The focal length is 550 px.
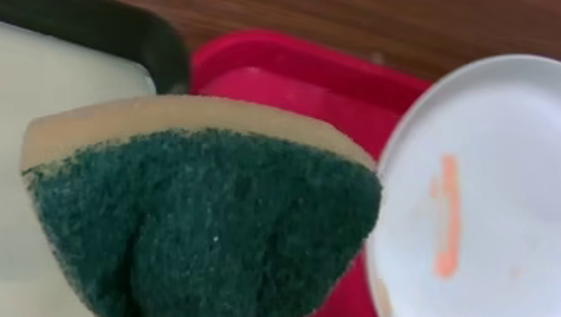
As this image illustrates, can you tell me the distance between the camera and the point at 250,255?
0.265 ft

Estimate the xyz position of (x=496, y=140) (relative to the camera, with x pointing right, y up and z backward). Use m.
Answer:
(0.114, 0.010, -0.311)

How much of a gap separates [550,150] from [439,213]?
0.076 m

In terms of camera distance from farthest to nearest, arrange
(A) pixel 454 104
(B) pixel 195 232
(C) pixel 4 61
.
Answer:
(A) pixel 454 104
(C) pixel 4 61
(B) pixel 195 232

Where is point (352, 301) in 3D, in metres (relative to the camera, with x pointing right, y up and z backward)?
(0.035, -0.072, -0.280)

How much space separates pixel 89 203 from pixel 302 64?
0.220 m

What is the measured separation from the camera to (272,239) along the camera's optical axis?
0.083m

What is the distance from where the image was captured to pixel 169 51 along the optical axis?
234mm

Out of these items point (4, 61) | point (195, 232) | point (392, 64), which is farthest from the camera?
point (392, 64)

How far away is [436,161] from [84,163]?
25.1 centimetres

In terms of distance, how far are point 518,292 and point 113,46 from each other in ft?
0.824

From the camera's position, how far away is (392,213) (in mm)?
285

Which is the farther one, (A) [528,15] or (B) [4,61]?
(A) [528,15]

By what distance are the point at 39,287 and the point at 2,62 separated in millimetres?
102

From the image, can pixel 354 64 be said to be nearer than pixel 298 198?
No

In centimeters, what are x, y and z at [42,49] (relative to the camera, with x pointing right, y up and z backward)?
(-11.0, 5.1, -24.0)

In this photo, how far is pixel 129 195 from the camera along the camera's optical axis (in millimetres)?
73

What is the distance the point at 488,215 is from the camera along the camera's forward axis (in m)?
0.312

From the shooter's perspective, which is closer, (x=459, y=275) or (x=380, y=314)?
(x=380, y=314)

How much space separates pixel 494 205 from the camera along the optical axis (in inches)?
12.34

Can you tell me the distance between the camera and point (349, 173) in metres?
0.086

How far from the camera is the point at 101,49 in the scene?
249 millimetres

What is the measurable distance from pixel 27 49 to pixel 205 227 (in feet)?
0.661
